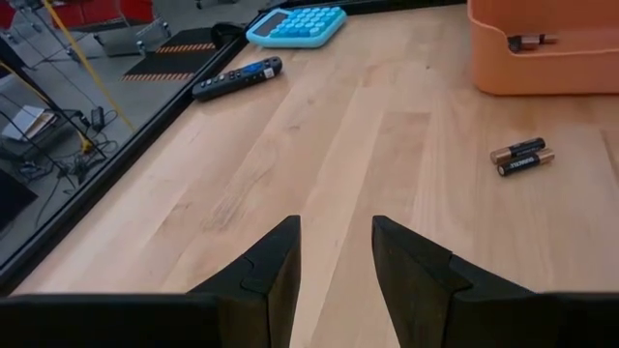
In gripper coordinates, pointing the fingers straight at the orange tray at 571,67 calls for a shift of 21.9 cm to the right and 5.3 cm up.
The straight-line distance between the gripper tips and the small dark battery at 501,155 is 21.6 cm.
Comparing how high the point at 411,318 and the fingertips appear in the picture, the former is lower.
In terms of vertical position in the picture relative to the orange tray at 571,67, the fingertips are further down.
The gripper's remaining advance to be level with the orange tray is 19.6 cm.
